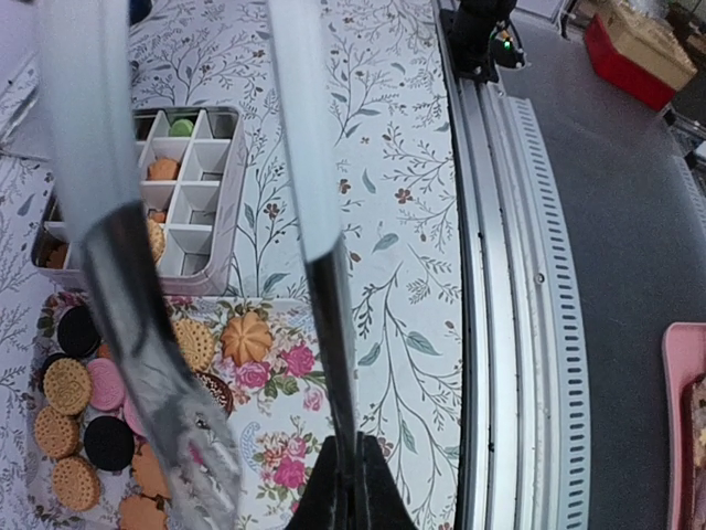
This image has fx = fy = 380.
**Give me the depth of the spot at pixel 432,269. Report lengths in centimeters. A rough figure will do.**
34

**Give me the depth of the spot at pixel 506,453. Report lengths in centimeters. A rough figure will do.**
28

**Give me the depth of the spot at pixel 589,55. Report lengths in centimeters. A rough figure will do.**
58

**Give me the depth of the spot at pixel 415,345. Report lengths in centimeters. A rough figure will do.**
31

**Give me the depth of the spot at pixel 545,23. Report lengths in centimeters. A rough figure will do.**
61

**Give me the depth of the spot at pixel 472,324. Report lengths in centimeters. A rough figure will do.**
33

